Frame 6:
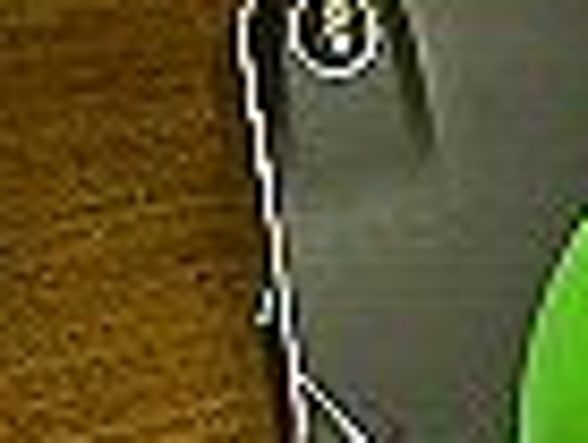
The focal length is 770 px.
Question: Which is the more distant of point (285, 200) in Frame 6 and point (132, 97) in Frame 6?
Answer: point (132, 97) in Frame 6

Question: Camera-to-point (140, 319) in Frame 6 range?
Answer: 732 millimeters

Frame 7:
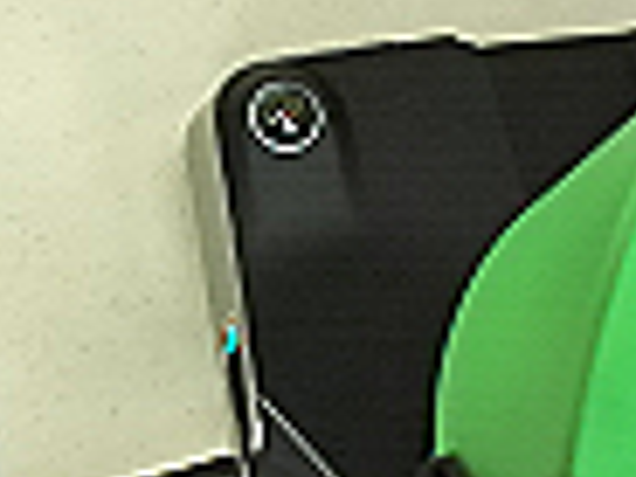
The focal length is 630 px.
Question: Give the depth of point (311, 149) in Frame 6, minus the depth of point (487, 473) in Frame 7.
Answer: 303 millimeters

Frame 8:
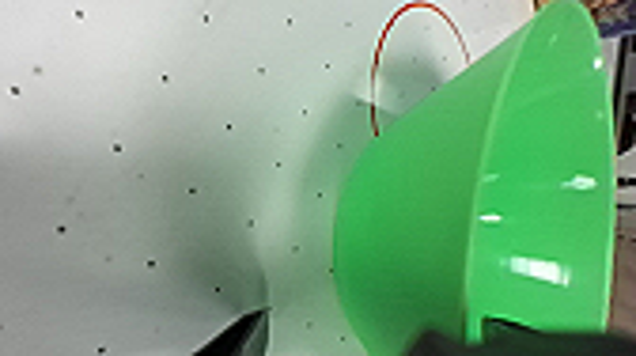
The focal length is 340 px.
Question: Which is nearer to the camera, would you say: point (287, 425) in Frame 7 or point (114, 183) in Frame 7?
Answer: point (287, 425) in Frame 7

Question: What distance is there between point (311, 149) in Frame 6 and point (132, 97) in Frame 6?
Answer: 353 millimeters

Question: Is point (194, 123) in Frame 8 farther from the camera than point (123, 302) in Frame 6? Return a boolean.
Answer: false

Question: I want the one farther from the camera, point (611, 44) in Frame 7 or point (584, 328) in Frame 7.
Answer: point (611, 44) in Frame 7

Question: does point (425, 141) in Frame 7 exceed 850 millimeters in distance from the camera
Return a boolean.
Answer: false

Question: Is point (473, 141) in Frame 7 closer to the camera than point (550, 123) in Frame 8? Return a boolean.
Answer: false

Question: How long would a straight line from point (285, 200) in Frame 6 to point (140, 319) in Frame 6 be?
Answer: 315 millimeters

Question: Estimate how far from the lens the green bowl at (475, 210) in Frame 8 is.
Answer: 83 millimeters

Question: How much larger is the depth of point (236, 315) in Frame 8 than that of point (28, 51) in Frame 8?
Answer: 38 millimeters

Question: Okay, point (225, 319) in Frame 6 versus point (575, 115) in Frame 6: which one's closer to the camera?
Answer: point (575, 115) in Frame 6

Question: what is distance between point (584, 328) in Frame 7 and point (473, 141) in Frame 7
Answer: 371 millimeters

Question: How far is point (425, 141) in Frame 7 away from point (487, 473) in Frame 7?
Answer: 358 millimeters

